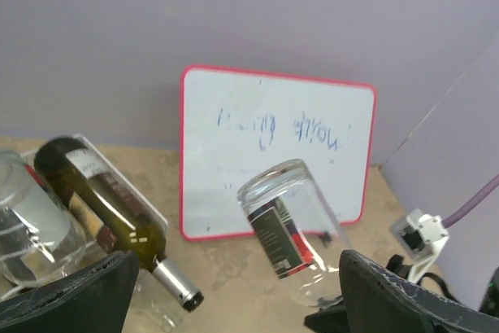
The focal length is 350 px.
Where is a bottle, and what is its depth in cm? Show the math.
Location: (116, 220)
Edges: (49, 142), (193, 308)
Apparent span = sqrt((193 - 49)^2 + (308 - 142)^2) = 220 px
True span: about 28.8 cm
Distance = focal length * true span / apparent span = 350 * 28.8 / 220 = 45.8 cm
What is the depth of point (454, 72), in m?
0.828
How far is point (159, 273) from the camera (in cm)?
42.9
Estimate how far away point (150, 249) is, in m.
0.433
